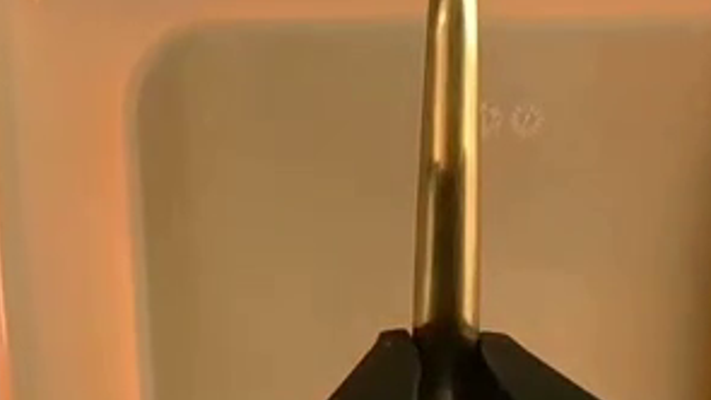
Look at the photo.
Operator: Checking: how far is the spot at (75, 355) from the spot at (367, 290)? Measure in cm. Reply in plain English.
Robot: Estimated: 6.0cm.
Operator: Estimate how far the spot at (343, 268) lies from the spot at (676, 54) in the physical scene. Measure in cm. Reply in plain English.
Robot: approx 9.0cm
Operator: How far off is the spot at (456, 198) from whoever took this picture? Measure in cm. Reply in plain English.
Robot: Approximately 10.2cm.
